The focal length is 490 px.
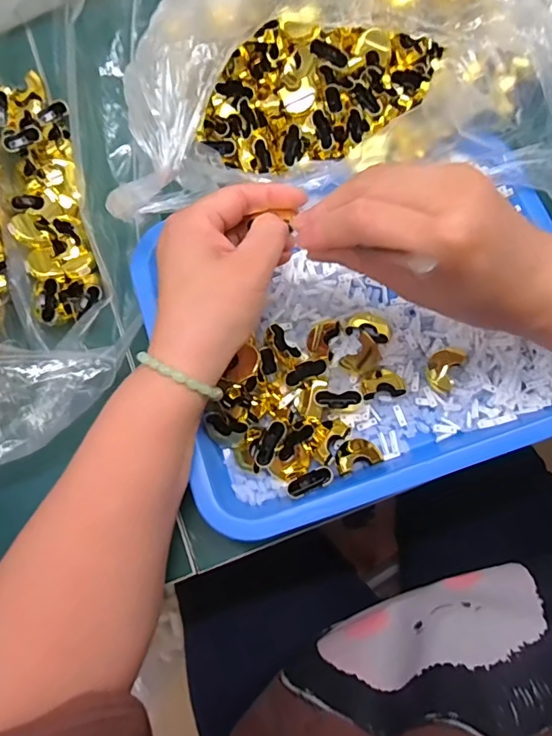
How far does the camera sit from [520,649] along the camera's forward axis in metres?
0.267

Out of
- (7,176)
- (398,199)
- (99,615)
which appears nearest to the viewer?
(398,199)

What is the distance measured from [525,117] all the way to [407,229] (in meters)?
0.219

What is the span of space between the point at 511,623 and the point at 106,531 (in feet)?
0.774

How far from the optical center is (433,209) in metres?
0.215

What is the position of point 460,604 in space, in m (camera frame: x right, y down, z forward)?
(0.114, 0.146, 0.301)

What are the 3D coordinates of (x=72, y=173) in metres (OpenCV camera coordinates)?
(-0.156, -0.149, 0.374)

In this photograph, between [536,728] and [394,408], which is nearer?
[536,728]

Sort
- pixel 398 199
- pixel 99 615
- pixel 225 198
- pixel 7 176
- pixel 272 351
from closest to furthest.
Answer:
pixel 398 199 → pixel 99 615 → pixel 225 198 → pixel 272 351 → pixel 7 176

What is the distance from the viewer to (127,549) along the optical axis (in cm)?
25.2

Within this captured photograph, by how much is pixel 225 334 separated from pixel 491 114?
0.247 m

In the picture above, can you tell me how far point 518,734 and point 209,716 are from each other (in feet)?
1.216

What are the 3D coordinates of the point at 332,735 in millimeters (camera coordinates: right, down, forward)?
(29, 187, 248)

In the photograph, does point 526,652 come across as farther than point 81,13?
No

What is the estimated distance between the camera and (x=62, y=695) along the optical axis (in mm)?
233

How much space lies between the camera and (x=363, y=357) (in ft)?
1.063

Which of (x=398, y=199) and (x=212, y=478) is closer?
(x=398, y=199)

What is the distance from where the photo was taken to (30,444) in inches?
11.93

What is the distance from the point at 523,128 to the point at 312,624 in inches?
20.92

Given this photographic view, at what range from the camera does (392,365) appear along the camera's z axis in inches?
12.94

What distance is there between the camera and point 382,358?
1.081 feet

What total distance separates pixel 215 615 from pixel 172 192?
0.450 meters

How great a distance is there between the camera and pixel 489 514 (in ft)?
1.795
